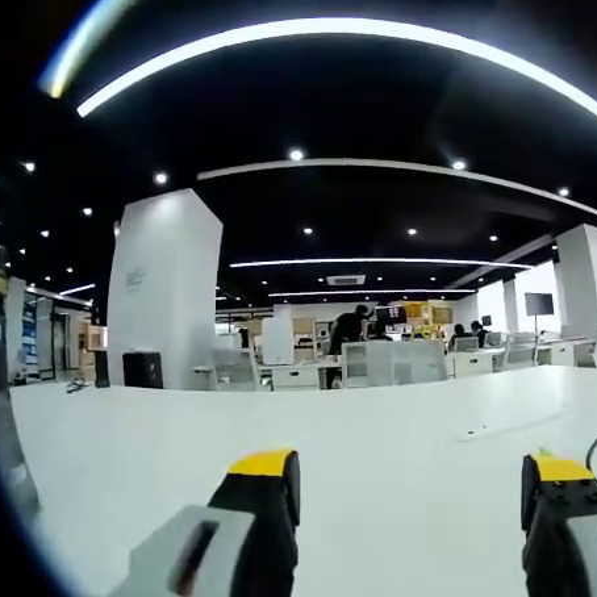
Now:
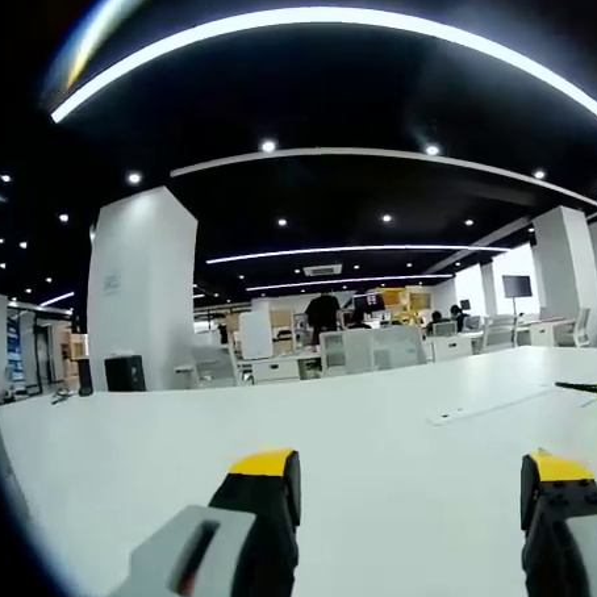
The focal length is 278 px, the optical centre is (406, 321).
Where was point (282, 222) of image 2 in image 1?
[307, 231]
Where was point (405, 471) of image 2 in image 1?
[422, 486]
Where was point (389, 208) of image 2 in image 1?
[414, 221]
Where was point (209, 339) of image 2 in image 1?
[230, 342]
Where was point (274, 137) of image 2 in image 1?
[301, 146]
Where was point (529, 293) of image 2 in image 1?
[551, 311]
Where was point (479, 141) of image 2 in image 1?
[504, 156]
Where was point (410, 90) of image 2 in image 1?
[437, 103]
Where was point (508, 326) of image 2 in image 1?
[529, 344]
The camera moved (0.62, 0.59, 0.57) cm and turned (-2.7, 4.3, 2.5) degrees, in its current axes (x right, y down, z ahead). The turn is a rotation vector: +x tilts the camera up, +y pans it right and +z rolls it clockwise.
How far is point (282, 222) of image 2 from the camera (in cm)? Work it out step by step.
Same point in image 1: (307, 231)
Lens distortion: too large to triangulate
Depth by eye ~ 398.9 cm
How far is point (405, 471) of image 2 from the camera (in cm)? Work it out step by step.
Same point in image 1: (422, 486)
Lens distortion: too large to triangulate
Depth by eye ~ 27.2 cm
